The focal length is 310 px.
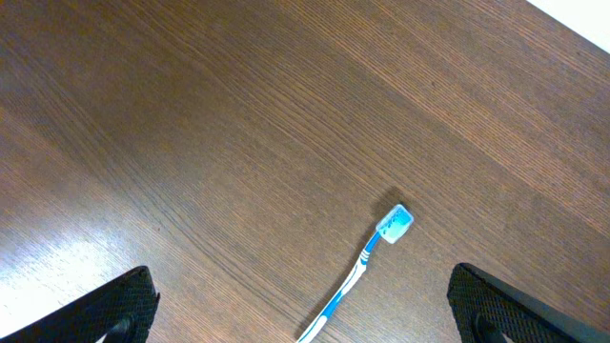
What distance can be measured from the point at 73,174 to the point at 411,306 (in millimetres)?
409

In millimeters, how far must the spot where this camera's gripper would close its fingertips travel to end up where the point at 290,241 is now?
247

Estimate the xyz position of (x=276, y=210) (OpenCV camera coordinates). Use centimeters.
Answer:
(-3.2, 4.1, 33.9)

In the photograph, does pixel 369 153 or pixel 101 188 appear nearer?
pixel 369 153

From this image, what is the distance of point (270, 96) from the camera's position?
33.9 centimetres

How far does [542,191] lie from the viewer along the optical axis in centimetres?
31.6

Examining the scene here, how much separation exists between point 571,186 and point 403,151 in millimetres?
174

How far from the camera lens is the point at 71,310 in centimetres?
6.6

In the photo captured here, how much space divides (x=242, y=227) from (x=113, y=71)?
23.3 cm

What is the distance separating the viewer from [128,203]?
35.3 centimetres

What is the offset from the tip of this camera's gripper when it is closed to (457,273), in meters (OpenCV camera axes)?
(0.046, -0.003, -0.004)

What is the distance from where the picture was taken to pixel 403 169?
32.8 centimetres

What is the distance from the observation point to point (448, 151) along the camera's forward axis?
1.063 ft

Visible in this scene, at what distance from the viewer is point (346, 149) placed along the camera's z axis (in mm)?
333

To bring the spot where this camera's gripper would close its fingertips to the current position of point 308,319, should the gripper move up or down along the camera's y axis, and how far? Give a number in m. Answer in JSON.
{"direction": "down", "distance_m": 0.127}

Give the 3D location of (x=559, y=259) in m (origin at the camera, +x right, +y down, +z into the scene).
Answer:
(0.261, 0.090, 0.315)

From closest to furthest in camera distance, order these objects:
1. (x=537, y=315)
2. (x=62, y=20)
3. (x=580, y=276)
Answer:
(x=537, y=315), (x=580, y=276), (x=62, y=20)

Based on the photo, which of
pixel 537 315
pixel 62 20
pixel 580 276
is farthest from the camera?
pixel 62 20

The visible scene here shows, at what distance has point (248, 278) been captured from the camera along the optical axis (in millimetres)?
342

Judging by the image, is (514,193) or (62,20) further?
(62,20)

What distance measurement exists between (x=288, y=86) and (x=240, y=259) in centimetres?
19.8

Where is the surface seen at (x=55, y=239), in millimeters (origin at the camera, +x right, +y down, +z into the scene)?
(-295, 79, 360)

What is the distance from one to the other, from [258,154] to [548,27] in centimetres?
33.0

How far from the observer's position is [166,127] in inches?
13.74

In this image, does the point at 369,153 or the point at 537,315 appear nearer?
the point at 537,315

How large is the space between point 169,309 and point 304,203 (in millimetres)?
197

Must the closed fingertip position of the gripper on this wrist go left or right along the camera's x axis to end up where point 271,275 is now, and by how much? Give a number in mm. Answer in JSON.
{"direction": "left", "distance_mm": 37}
